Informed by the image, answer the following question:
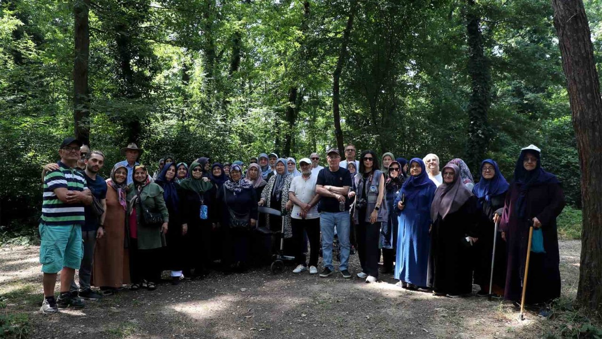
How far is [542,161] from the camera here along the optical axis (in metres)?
18.2

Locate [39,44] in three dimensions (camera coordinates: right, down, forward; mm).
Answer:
(-13374, -6405, 19906)

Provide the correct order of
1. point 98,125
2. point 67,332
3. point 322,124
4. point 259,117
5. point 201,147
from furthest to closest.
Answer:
point 322,124
point 259,117
point 201,147
point 98,125
point 67,332

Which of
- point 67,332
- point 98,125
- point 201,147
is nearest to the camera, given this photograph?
point 67,332

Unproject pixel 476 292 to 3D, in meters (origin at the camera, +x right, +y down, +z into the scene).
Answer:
(2.58, 1.80, 5.72)

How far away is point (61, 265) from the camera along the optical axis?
14.7ft

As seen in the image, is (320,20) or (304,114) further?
(304,114)

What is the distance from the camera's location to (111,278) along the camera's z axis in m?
5.55

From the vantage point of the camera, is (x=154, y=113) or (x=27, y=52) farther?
(x=27, y=52)

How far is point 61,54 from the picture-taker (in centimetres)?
1037

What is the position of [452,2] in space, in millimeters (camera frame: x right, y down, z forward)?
(5974, -6567, 15344)

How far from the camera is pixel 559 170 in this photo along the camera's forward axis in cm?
1770

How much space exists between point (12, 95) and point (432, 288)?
13373 mm

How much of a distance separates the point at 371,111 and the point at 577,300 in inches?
412

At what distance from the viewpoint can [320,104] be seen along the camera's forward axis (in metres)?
21.0

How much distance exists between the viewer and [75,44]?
9859 mm

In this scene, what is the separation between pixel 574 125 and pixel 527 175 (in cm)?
76

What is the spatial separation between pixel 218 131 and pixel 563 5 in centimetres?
1050

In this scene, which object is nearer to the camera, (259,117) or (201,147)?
(201,147)

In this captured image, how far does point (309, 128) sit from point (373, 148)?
361 inches

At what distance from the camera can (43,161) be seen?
1159cm

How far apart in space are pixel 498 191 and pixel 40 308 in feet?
20.4

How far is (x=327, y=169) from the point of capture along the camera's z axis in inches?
253
